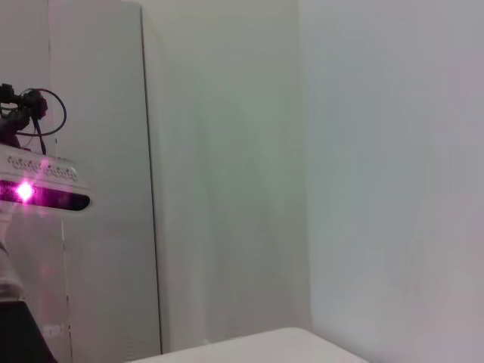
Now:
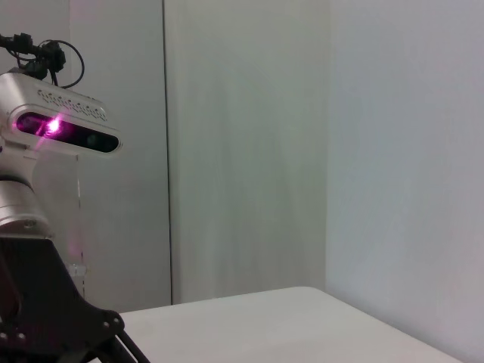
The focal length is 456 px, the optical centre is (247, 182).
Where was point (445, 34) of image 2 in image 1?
[408, 77]
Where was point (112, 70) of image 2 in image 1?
[95, 114]
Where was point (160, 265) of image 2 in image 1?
[149, 306]
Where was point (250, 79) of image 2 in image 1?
[230, 118]
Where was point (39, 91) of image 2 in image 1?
[9, 158]
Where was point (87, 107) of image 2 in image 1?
[57, 168]
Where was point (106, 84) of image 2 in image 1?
[89, 128]
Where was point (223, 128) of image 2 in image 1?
[206, 166]
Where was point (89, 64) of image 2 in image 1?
[72, 109]
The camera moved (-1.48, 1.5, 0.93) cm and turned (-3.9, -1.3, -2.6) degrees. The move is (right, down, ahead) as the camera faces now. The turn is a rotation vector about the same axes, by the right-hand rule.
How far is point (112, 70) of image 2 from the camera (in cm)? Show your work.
In image 1: (95, 114)
Lens distortion: small
With the camera's turn undone = (95, 114) rotated by (3.9, 1.3, 2.6) degrees = (108, 76)
Disparity in y = 76 - 70 = 6 px, too small to triangulate
Depth: about 157.9 cm
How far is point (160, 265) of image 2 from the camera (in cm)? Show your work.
In image 1: (149, 306)
Lens distortion: small
With the camera's turn undone = (149, 306) rotated by (3.9, 1.3, 2.6) degrees = (157, 269)
Disparity in y = 269 - 265 = 4 px, too small to triangulate
Depth: about 168.0 cm
